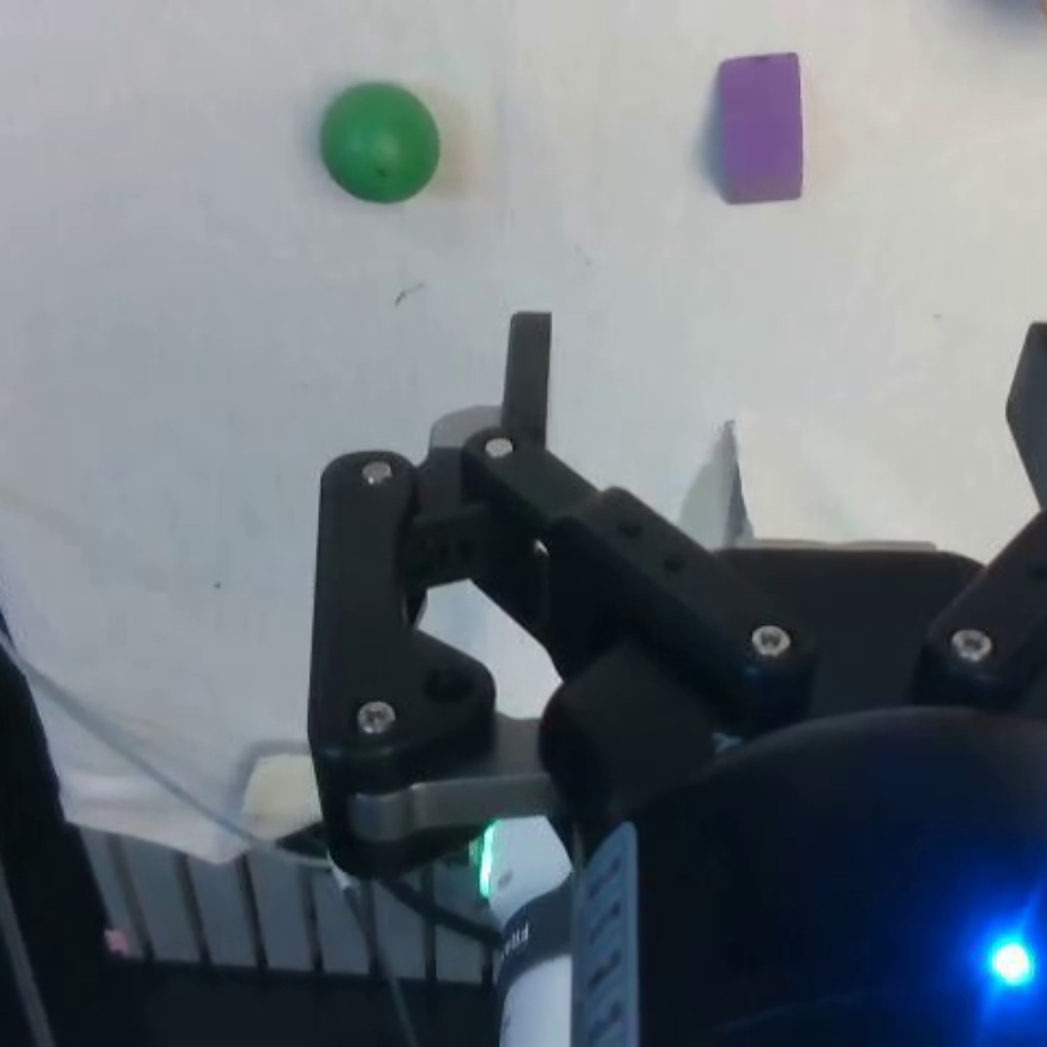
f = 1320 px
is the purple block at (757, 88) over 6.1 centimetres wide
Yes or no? No
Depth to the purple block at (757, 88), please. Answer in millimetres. 481 millimetres
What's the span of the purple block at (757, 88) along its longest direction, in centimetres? 5.2 centimetres
